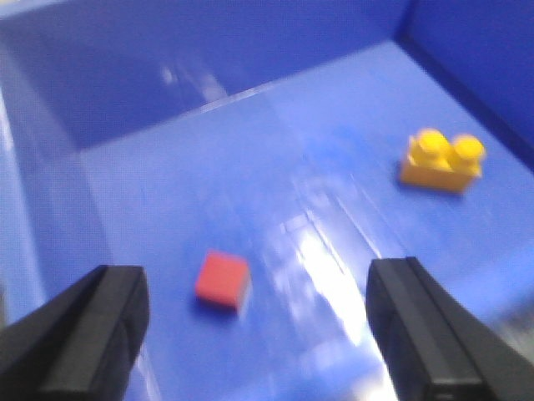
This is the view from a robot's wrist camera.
Does the small plain red cube fit in 20 mm of space side to side?
no
Let me know the depth of the bright yellow studded toy brick. A rough figure will do.
371 mm
